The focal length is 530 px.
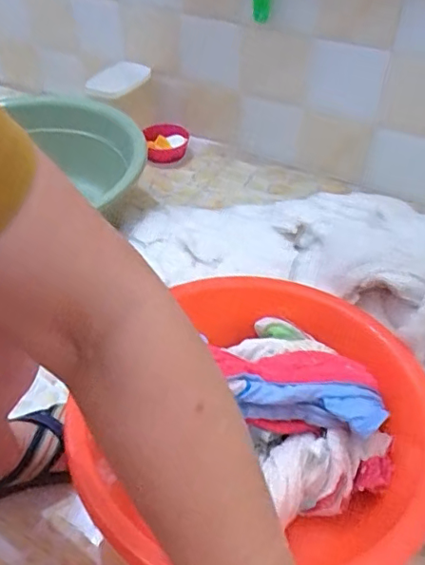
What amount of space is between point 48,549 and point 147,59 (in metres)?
0.957

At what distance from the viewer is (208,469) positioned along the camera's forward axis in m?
0.258

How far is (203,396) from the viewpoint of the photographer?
259mm

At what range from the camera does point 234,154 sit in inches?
46.64

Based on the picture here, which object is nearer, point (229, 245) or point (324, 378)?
point (324, 378)

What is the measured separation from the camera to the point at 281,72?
41.49 inches

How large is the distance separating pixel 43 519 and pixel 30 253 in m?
0.503

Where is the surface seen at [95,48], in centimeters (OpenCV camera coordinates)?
(-27.3, -54.6, 121.2)

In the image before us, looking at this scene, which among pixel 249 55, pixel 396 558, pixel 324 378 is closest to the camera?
pixel 396 558

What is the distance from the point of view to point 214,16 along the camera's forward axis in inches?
40.73

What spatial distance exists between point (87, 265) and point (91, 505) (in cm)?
34.3

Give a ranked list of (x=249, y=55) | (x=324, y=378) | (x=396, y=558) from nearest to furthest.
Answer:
1. (x=396, y=558)
2. (x=324, y=378)
3. (x=249, y=55)

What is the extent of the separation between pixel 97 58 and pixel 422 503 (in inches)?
44.86

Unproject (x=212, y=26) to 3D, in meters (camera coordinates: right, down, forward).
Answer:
(0.000, -0.519, 1.055)

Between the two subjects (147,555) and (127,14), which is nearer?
(147,555)

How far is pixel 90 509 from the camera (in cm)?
50.7

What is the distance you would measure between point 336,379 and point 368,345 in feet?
0.274

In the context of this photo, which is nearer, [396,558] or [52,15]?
[396,558]

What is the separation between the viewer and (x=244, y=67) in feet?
3.559

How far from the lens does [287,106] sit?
3.684ft

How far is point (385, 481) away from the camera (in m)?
0.616

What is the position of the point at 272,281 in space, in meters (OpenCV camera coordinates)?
(0.083, -0.002, 0.739)

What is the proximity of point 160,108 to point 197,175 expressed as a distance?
0.214 metres
